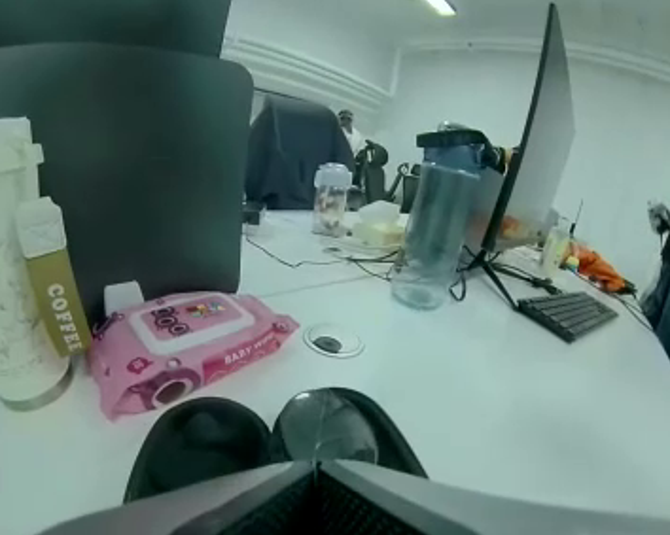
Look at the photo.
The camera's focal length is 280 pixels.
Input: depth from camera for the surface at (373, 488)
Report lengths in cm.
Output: It's 7.4 centimeters away.
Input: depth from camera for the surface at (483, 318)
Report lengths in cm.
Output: It's 42.8 centimeters away.
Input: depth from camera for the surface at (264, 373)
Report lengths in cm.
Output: It's 22.9 centimeters away.
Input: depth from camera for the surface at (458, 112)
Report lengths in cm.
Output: It's 316.4 centimeters away.
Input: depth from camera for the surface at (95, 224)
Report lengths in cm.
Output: It's 18.8 centimeters away.
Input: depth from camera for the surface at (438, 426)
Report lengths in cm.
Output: It's 20.5 centimeters away.
